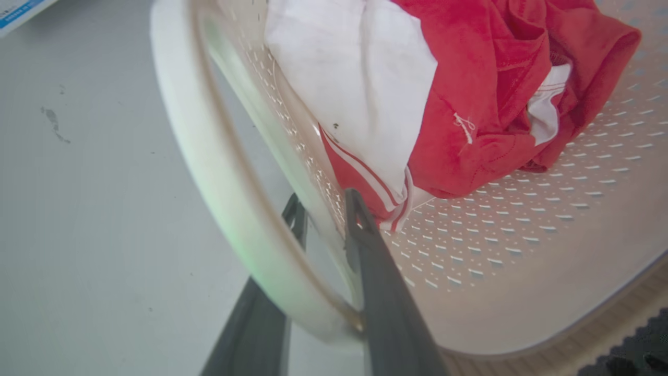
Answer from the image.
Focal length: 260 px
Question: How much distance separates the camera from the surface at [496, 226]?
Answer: 17 cm

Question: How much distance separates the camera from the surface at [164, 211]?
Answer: 23 cm

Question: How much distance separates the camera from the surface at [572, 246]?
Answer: 13 cm

